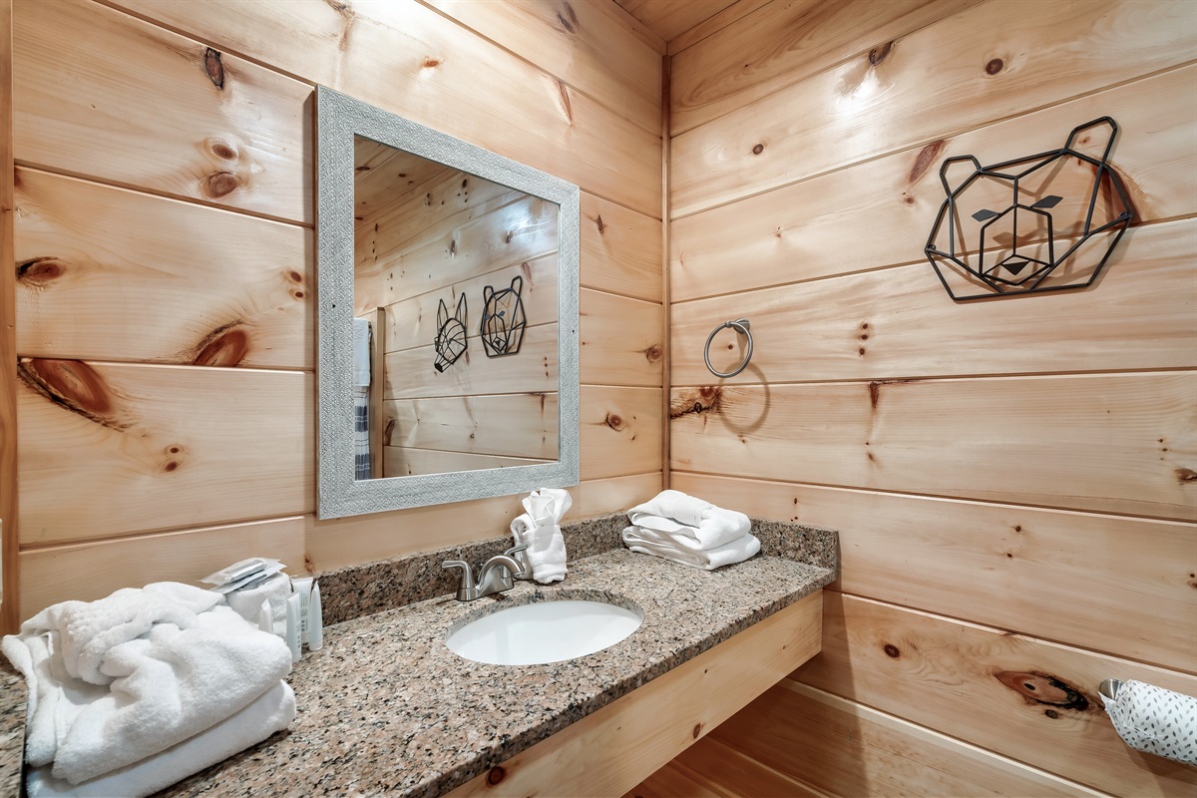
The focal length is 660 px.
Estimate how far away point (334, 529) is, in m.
1.14
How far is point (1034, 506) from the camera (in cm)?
118.8
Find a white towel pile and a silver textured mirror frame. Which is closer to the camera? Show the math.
White towel pile: pixel (689, 532), depth ≈ 145.6 cm
Silver textured mirror frame: pixel (341, 312), depth ≈ 113.9 cm
Depths: 113.9 < 145.6
Closer to the camera: silver textured mirror frame
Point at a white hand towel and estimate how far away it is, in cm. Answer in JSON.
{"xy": [688, 554], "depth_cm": 144.9}
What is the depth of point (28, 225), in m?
0.90
